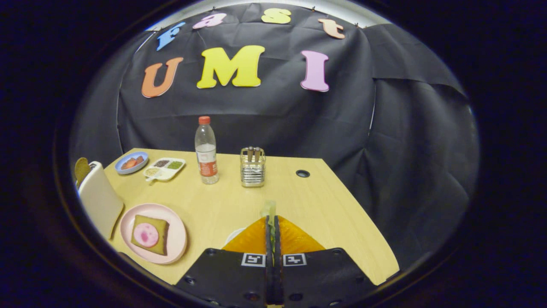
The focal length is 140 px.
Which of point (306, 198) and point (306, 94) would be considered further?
point (306, 94)

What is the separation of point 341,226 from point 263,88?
75.3 cm

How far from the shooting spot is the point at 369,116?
2.293 ft

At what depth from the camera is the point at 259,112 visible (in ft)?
2.258

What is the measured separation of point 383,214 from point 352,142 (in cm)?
57.8

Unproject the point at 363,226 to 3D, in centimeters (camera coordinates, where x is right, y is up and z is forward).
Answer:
(23.6, -22.2, 27.2)

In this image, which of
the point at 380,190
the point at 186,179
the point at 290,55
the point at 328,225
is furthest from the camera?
the point at 380,190

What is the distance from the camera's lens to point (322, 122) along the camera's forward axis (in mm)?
745

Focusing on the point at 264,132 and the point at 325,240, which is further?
the point at 264,132

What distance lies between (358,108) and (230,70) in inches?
30.77

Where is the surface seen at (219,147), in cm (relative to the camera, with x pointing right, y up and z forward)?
(-32.6, 5.9, 73.0)

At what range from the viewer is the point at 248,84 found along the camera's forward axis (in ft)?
2.034

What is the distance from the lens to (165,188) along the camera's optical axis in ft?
1.068

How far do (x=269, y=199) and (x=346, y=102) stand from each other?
28.93 inches

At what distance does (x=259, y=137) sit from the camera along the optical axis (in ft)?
2.450

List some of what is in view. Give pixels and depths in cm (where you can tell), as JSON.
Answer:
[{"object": "water bottle", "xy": [206, 152]}, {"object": "white toaster", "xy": [100, 199]}, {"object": "clear holder", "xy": [252, 167]}, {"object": "pink plate", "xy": [174, 244]}, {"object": "white divided dish", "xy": [165, 168], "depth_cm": 40.0}, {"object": "white tray", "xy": [233, 235]}]

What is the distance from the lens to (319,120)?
741 mm

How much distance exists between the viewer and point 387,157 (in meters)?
0.608
